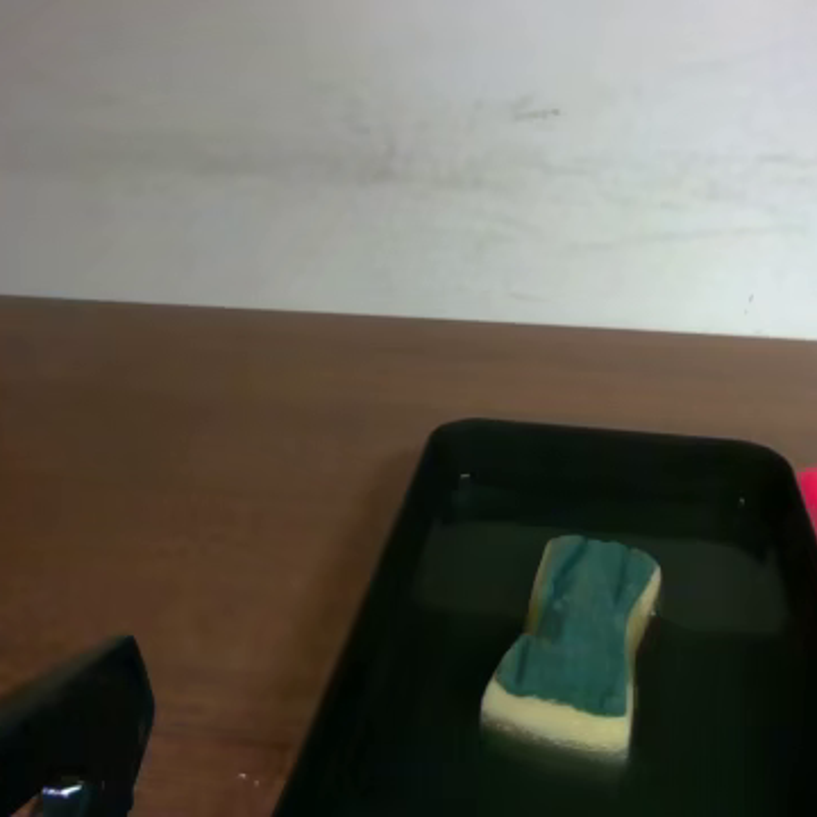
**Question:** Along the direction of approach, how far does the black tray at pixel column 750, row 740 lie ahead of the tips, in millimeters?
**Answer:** 123mm

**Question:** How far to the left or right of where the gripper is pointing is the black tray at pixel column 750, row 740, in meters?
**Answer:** Right: 0.088m

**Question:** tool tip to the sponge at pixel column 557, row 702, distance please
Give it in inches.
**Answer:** 7.0in

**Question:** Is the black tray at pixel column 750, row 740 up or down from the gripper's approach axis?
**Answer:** Down

